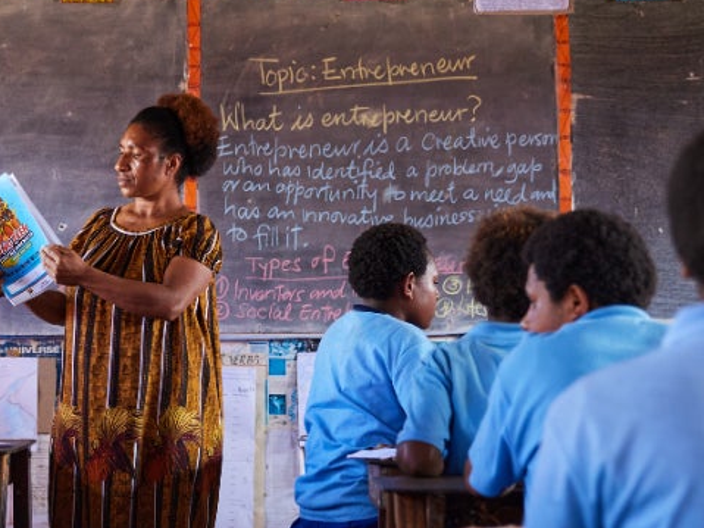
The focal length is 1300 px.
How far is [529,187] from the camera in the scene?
4743 millimetres

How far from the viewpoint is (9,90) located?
4586mm

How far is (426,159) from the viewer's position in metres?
4.72

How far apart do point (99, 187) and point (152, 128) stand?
3.57 feet

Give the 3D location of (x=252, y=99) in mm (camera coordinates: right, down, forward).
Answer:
(-360, -592, 4658)

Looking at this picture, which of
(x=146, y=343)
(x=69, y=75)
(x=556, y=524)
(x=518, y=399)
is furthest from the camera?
(x=69, y=75)

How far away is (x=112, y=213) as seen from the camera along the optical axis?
3692 millimetres

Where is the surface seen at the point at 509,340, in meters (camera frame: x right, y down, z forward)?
(0.33, 0.16, 2.84)

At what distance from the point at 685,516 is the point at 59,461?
249cm

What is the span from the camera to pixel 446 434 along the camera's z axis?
2.80 meters

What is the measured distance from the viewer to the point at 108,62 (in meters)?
4.62

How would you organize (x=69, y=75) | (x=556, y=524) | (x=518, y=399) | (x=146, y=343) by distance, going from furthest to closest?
(x=69, y=75), (x=146, y=343), (x=518, y=399), (x=556, y=524)

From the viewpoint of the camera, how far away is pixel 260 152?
465cm

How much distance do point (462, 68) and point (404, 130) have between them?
30 centimetres

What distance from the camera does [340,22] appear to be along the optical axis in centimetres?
470

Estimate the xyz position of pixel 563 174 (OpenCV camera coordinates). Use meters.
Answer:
(0.75, -0.32, 4.76)

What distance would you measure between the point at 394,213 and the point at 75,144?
1.18 m

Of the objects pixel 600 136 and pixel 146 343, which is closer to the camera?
pixel 146 343

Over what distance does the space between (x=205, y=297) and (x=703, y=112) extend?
6.96 ft

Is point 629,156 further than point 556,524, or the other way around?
point 629,156

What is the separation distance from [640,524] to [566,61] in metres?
3.57

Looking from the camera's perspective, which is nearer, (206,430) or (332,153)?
(206,430)

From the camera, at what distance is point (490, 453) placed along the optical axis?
2.29m
